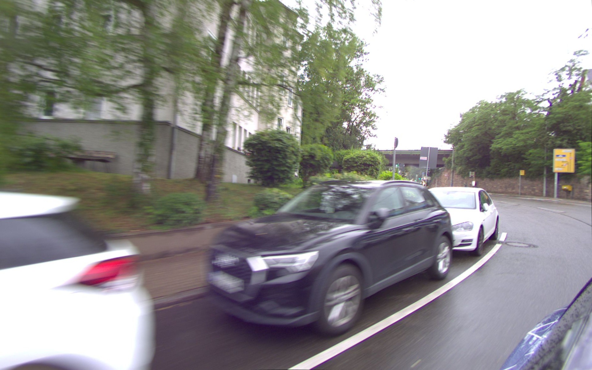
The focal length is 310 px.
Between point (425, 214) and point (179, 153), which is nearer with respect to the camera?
point (425, 214)

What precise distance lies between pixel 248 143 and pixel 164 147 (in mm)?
2791

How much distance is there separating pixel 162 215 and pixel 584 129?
45.6 metres

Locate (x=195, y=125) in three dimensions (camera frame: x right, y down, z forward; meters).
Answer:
(-1.91, -1.08, 6.09)

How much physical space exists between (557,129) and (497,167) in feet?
36.1

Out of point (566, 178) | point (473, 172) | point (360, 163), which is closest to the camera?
point (360, 163)

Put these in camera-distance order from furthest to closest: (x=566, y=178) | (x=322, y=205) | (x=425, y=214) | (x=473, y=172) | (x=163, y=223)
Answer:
(x=473, y=172) → (x=566, y=178) → (x=163, y=223) → (x=322, y=205) → (x=425, y=214)

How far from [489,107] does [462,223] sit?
172 feet

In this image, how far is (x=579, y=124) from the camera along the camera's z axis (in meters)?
34.0

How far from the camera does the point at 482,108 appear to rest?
46221mm

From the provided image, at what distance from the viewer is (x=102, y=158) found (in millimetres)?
10624

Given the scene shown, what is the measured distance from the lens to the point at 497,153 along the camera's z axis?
158 ft

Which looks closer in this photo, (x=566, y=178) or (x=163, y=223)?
(x=163, y=223)

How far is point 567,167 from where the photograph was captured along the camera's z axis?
3332 cm

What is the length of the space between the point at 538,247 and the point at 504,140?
41283 millimetres

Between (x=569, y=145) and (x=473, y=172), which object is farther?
(x=473, y=172)

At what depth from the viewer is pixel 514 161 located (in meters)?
45.6

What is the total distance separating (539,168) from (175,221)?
48.7m

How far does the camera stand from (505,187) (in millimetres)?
46473

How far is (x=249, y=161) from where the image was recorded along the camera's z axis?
35.4 ft

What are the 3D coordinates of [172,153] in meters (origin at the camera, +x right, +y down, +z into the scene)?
(-4.05, -0.91, 10.39)

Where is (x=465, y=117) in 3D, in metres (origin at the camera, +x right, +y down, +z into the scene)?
(32.51, -11.53, 57.27)

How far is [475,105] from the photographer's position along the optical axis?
5781 centimetres
